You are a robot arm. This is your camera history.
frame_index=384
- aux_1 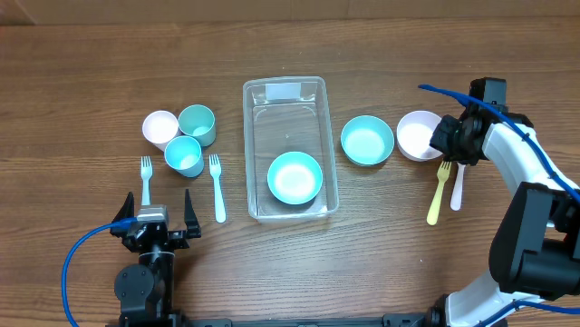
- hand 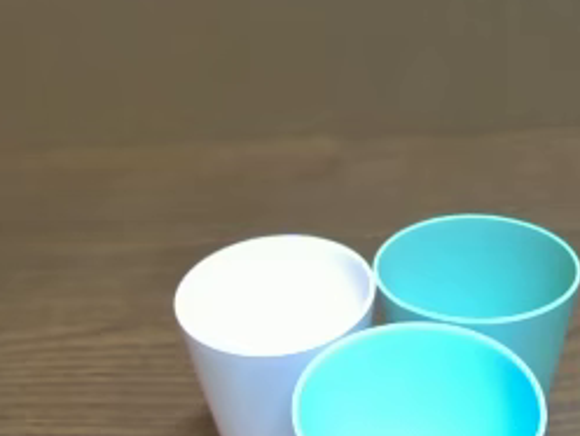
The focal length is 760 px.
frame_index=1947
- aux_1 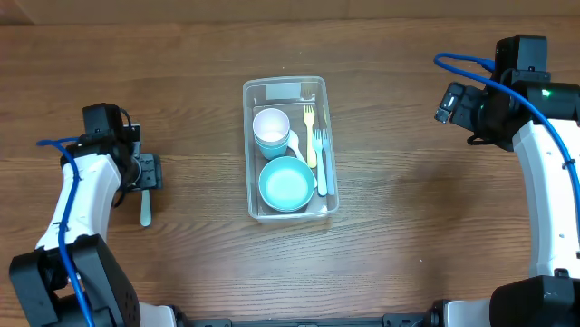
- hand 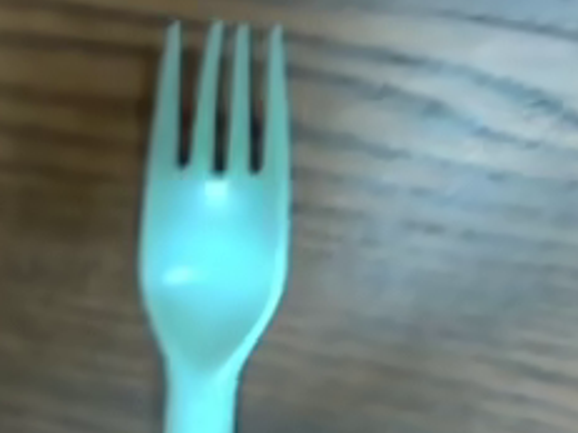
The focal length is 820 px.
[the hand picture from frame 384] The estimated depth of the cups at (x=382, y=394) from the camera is 26.4 centimeters.
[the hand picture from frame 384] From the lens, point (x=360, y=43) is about 58.1 centimeters away.
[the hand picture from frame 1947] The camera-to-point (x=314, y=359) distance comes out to 14.7 centimeters.
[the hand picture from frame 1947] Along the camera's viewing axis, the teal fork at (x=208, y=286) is 13.5 centimeters out.
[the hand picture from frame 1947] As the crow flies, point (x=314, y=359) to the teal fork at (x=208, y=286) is 2.6 centimeters.
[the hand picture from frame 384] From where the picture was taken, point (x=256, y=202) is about 53.2 centimeters away.
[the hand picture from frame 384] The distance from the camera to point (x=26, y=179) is 60.7 centimeters.
